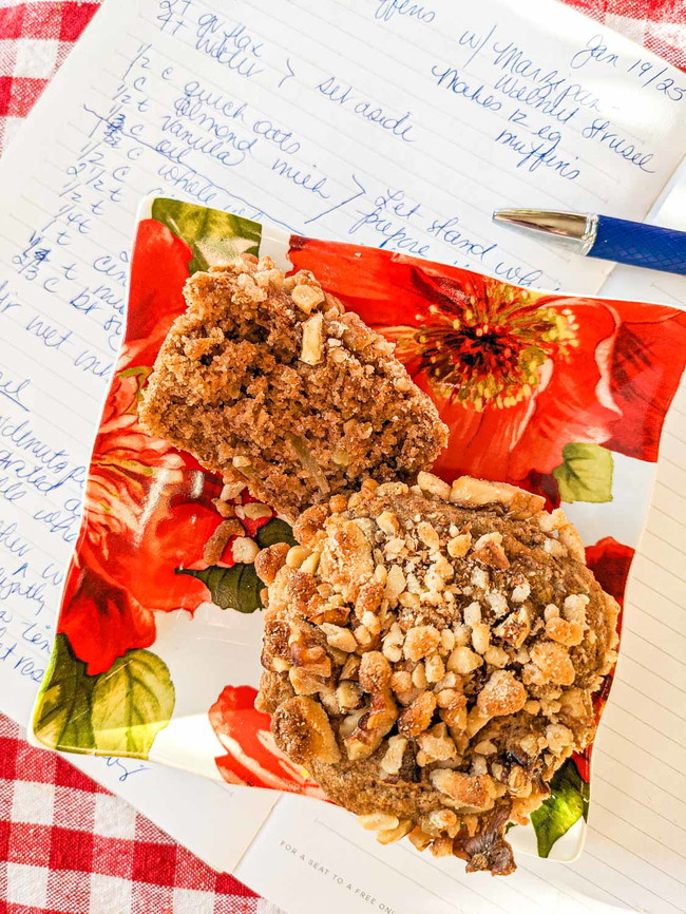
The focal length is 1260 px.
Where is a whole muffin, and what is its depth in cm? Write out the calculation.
Pixel: (436, 657)
Edge pixels: (401, 482), (471, 869)
Size in pixels = sqrt((471 - 401)^2 + (869 - 482)^2) = 393 px
Physical size ≈ 8.0 cm
Distance = focal length * physical size / size in pixels = 1260 * 8.0 / 393 = 25.6 cm
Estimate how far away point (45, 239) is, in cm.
34.3
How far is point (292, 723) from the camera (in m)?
0.253
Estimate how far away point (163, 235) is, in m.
0.288
